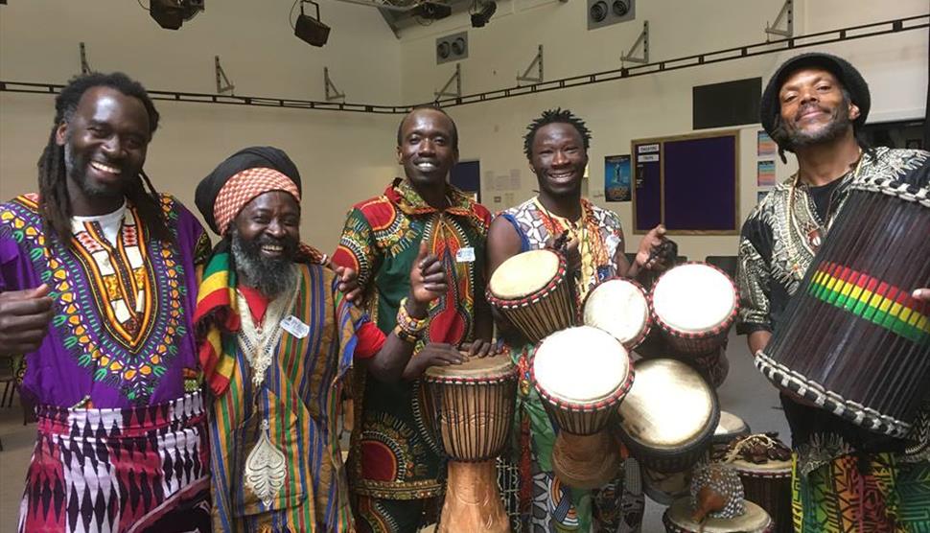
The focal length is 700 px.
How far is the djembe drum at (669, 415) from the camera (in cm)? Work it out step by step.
Edges: (668, 358), (668, 473)
Physical size ≈ 31.9 cm
Size in the image = 473 − 358 = 115 px
Distance from the camera = focal length × physical size ÷ size in the image = 700 × 31.9 ÷ 115 = 194.2 cm
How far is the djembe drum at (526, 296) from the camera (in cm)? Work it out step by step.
Edges: (532, 250), (532, 343)
Physical size ≈ 27.1 cm
Size in the image = 343 − 250 = 93 px
Distance from the camera = focal length × physical size ÷ size in the image = 700 × 27.1 ÷ 93 = 204.0 cm
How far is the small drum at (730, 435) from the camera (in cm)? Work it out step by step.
Edges: (732, 412), (716, 460)
Physical size ≈ 18.5 cm
Size in the image = √((732 − 716)² + (460 − 412)²) = 51 px
Distance from the camera = focal length × physical size ÷ size in the image = 700 × 18.5 ÷ 51 = 253.9 cm
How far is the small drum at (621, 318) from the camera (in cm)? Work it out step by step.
Edges: (588, 294), (650, 329)
Physical size ≈ 21.2 cm
Size in the image = √((650 − 588)² + (329 − 294)²) = 71 px
Distance from the camera = focal length × physical size ÷ size in the image = 700 × 21.2 ÷ 71 = 209.0 cm
